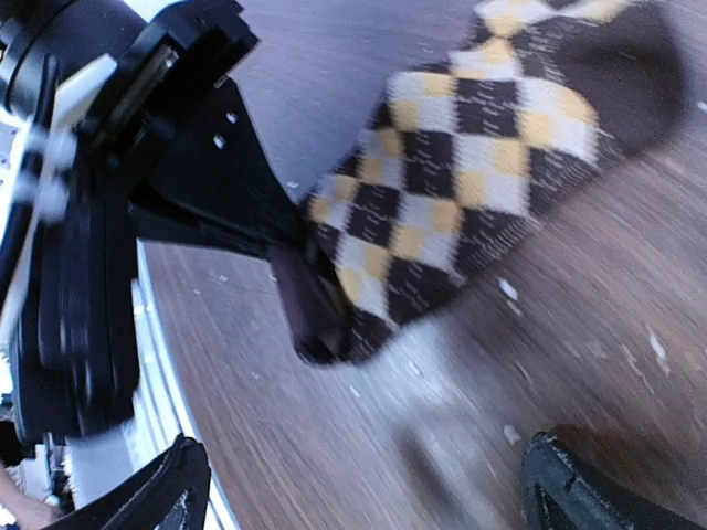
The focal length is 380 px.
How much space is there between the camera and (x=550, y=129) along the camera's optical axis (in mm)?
101

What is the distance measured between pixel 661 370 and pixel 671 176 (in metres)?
0.055

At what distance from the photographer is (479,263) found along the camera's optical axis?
0.380 ft

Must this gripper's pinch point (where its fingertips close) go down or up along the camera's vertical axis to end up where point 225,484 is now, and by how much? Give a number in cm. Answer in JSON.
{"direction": "down", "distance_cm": 7.2}

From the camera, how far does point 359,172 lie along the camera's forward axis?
0.151 meters

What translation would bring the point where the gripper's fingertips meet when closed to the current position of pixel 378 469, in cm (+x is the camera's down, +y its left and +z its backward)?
(2.2, -0.5, -3.1)

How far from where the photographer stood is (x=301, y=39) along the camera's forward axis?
0.215 meters

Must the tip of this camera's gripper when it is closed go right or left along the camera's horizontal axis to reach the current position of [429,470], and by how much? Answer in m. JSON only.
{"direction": "right", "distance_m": 0.022}

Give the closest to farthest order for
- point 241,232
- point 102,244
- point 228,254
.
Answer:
point 102,244 < point 241,232 < point 228,254

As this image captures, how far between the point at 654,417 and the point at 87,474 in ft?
2.143

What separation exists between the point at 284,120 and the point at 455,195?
128mm

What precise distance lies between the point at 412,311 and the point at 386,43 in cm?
13.1

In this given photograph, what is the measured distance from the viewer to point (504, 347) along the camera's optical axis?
106mm

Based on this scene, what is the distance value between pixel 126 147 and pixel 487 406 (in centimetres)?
13.1

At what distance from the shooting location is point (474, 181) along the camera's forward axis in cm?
11.4

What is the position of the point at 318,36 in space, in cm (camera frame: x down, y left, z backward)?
(-14.1, 2.5, -20.4)

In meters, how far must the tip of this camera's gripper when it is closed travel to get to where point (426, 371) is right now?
0.040

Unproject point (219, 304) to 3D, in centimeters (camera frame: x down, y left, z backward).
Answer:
(2.4, 8.2, -20.9)

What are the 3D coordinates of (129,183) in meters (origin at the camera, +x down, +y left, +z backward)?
(-0.022, 0.065, -0.091)

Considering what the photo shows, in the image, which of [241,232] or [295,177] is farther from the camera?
[295,177]

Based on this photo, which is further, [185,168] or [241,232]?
[241,232]

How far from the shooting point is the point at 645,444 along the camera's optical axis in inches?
2.85

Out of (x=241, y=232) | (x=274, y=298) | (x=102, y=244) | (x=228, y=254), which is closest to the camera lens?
(x=102, y=244)

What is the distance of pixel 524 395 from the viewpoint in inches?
3.88

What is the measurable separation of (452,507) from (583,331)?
7.0 cm

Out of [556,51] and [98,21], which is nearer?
[98,21]

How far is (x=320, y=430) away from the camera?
0.144 meters
